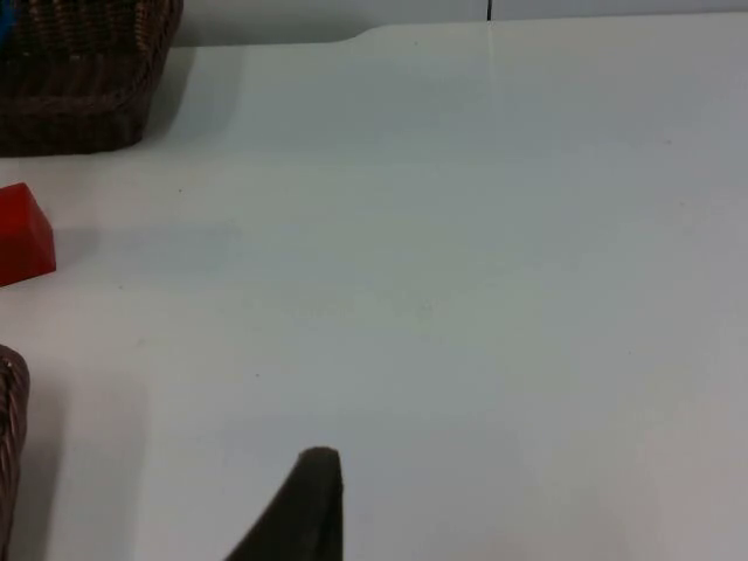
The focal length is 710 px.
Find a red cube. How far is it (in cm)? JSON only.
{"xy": [25, 233], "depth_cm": 50.1}
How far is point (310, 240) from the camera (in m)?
0.54
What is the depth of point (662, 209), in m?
0.54
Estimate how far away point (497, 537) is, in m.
0.39
